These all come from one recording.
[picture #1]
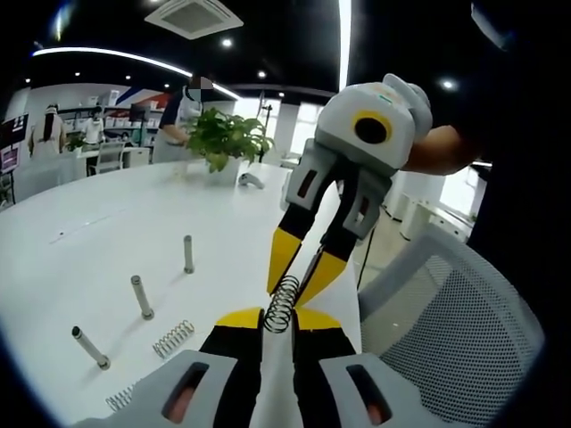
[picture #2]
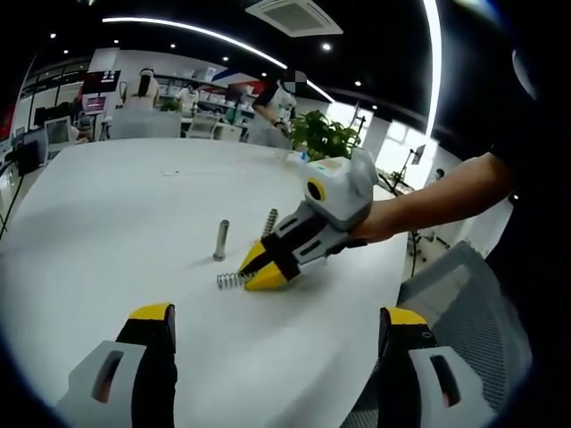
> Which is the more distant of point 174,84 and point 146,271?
Point 174,84.
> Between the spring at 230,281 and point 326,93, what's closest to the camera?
The spring at 230,281.
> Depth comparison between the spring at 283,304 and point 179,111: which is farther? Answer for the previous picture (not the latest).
Point 179,111.
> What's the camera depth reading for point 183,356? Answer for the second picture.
About 115 millimetres.
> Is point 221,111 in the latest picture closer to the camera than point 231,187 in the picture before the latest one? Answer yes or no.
No.
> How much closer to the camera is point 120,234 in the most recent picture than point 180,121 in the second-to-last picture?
896 millimetres.
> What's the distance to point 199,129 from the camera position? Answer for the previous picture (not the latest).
About 651 millimetres.
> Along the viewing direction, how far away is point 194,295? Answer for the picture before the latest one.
About 212 millimetres.
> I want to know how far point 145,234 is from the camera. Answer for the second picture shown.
About 224 millimetres.
